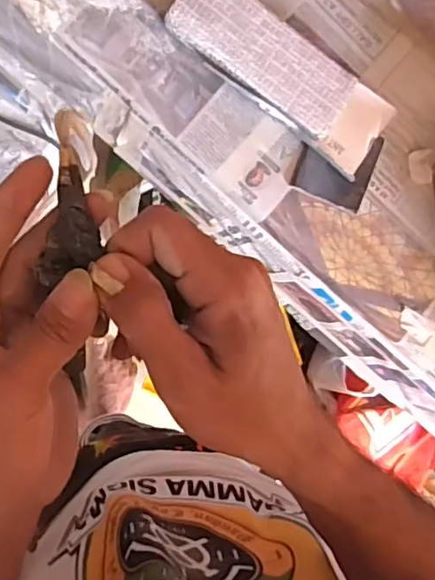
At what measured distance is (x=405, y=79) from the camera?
651 mm

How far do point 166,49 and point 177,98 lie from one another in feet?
0.162

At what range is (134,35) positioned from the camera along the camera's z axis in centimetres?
57.4

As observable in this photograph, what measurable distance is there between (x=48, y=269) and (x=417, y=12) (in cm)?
53.9

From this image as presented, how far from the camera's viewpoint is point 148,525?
0.359 metres

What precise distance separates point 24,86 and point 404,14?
43.9cm

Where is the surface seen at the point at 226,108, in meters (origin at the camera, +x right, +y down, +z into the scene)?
(0.005, -0.181, 0.599)

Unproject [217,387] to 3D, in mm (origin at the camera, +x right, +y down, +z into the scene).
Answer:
(-2, 40, 245)

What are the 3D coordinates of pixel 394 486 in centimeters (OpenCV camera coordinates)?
(8.5, 9.7, 30.3)

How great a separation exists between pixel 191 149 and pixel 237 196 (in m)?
0.067

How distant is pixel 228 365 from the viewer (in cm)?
24.6

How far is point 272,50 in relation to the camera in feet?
1.914

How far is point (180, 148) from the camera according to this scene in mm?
594

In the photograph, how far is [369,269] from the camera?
2.106 ft

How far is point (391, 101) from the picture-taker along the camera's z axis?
0.651m

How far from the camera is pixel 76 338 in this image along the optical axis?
0.264m

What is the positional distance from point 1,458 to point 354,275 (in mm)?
466
